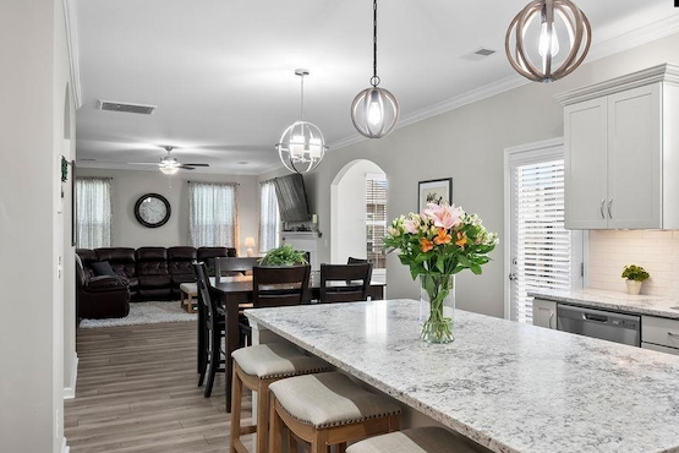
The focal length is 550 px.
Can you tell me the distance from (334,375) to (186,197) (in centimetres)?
1028

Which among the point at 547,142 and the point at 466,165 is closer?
the point at 547,142

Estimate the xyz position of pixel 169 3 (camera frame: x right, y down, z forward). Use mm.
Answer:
(-1029, -1353, 3347)

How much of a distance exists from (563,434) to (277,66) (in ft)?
13.2

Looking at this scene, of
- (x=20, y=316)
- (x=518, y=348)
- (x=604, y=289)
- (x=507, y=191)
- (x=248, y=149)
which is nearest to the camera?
(x=518, y=348)

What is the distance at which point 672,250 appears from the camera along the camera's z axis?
3501mm

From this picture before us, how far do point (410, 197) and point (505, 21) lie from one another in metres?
2.95

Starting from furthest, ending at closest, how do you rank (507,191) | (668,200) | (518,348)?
(507,191) → (668,200) → (518,348)

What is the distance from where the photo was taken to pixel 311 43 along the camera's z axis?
4.02m

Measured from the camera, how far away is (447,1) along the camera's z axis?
10.7 ft

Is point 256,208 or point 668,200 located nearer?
point 668,200

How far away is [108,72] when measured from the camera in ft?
15.8

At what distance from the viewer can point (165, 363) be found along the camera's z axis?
544 centimetres

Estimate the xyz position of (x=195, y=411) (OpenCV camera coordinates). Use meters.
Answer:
(-1.05, 1.34, 3.98)

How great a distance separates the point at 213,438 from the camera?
3.47 m

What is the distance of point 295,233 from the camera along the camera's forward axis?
9.71 m

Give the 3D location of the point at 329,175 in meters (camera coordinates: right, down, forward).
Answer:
(-0.15, -0.79, 8.54)

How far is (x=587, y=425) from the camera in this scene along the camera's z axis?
116 cm

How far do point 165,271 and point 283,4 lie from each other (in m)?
8.09

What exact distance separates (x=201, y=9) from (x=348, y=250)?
5583mm

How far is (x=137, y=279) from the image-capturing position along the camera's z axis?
10.1m

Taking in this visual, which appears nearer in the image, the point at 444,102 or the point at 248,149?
the point at 444,102

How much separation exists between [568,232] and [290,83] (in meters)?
2.78
